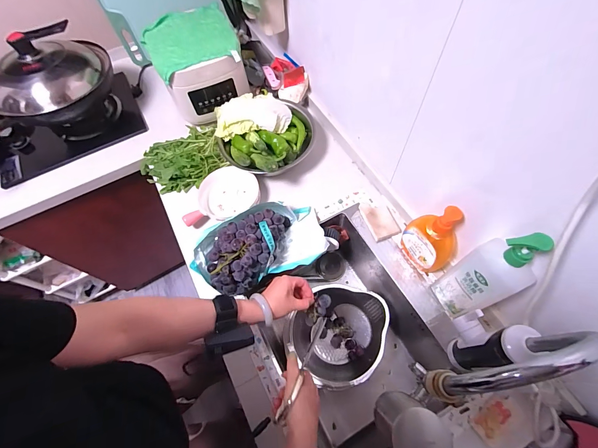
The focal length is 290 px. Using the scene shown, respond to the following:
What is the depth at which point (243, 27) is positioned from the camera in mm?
1052

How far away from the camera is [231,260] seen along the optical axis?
0.638 metres

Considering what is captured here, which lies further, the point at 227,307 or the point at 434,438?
the point at 227,307

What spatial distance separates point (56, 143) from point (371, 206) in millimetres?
1050

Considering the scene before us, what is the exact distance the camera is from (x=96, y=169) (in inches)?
34.64

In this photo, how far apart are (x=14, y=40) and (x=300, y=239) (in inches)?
32.84

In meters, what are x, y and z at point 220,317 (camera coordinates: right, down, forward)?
(-0.124, 0.147, 0.459)

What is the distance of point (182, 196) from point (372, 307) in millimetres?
580

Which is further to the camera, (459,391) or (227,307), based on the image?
(227,307)

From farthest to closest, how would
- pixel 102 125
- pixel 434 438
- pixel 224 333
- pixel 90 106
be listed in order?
pixel 102 125
pixel 90 106
pixel 224 333
pixel 434 438

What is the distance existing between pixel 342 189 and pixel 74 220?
2.742 ft

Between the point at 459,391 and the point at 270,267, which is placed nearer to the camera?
the point at 459,391

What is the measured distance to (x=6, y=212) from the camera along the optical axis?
80.1 cm

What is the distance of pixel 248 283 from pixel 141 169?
1.649 feet

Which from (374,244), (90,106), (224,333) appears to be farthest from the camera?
(90,106)

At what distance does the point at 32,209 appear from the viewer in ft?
2.706

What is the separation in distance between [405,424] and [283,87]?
32.75 inches

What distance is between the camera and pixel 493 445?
50.0cm

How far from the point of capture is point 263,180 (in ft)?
2.604

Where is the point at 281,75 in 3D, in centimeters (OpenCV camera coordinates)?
(-5.2, -44.6, 87.8)

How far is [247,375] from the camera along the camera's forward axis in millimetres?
586

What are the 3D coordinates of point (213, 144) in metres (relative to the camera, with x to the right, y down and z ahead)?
(-0.242, -0.225, 0.827)

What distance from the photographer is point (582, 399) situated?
1.584ft
